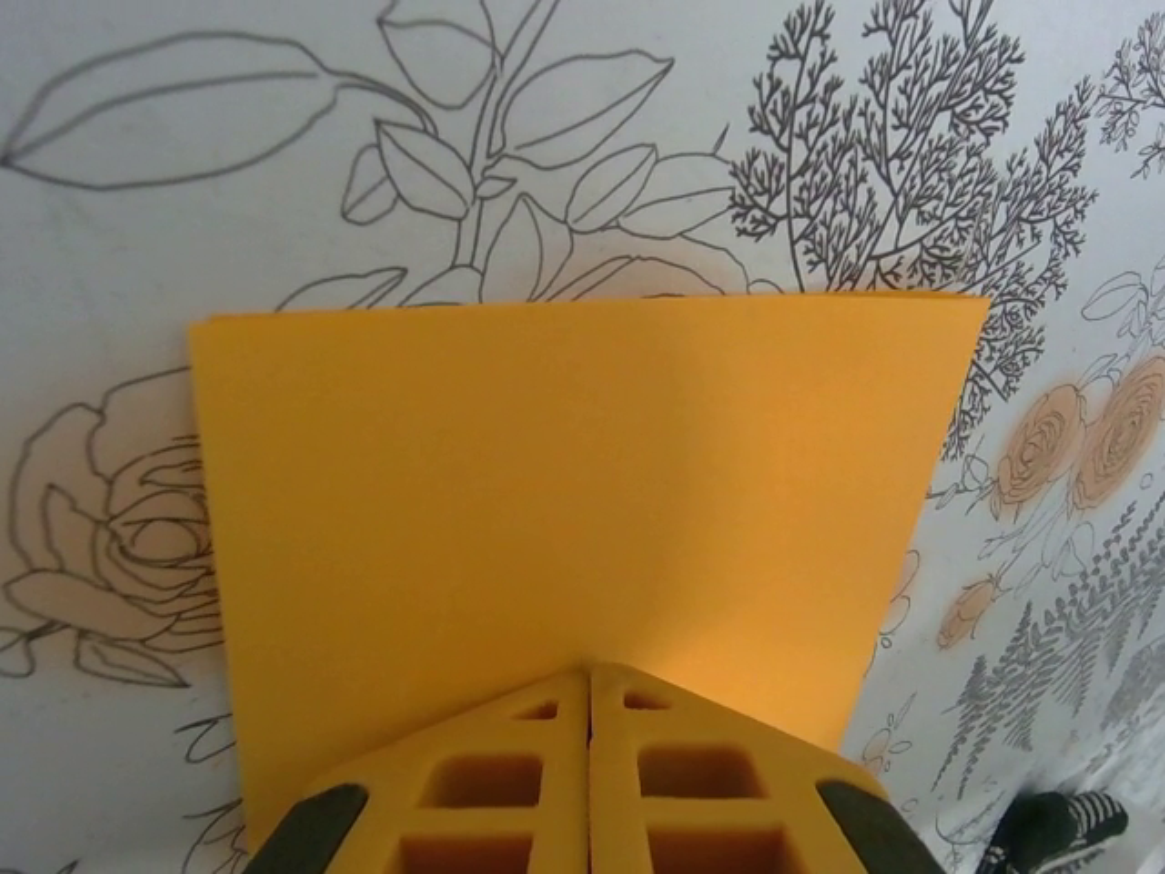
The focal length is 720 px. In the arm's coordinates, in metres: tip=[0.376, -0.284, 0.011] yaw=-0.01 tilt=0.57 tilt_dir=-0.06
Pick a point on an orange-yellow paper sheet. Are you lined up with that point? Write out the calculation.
Orange-yellow paper sheet: pixel (470, 501)
Spot straight below the gripper: (587, 701)
Error right in the image ≈ -0.013 m
Error up in the image ≈ 0.037 m
Image right, in the arm's axes = (cos(yaw), sin(yaw)) = (cos(-0.01), sin(-0.01)) = (1.000, -0.010)
Image up, in the arm's axes = (-sin(yaw), cos(yaw)) = (0.010, 1.000)
Move = error right × image right + error up × image up = -0.013 × (1.000, -0.010) + 0.037 × (0.010, 1.000) = (-0.013, 0.037) m
New position = tip + move = (0.376, -0.284) + (-0.013, 0.037) = (0.363, -0.247) m
Length of the move = √((-0.013)² + 0.037²) = 0.039 m
Lined up (within 0.02 m)? 0.039 ≥ 0.02, so no
